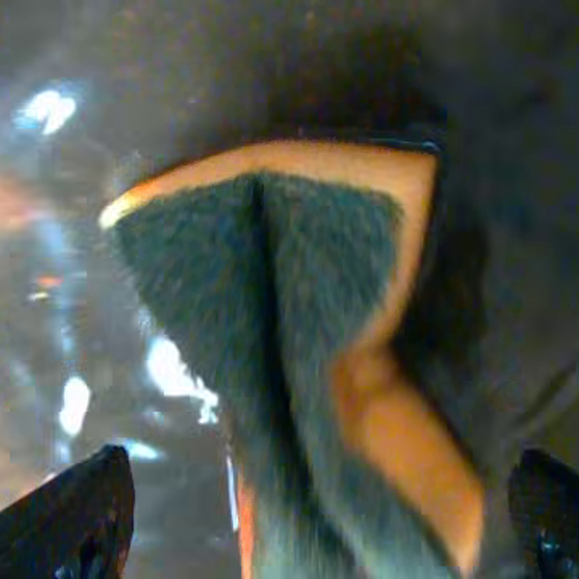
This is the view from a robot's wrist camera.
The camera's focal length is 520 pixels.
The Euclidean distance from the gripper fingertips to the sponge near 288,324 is 0.029 meters.
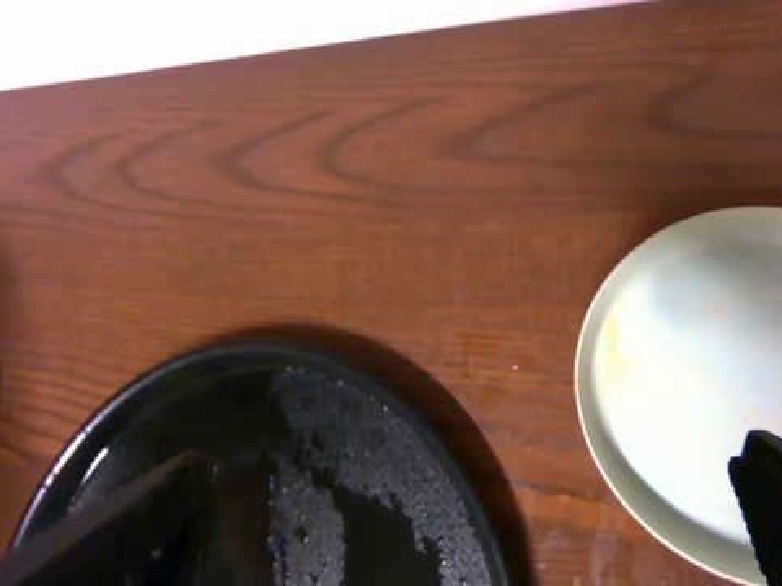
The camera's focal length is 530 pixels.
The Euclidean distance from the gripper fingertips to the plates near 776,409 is 0.242 meters.
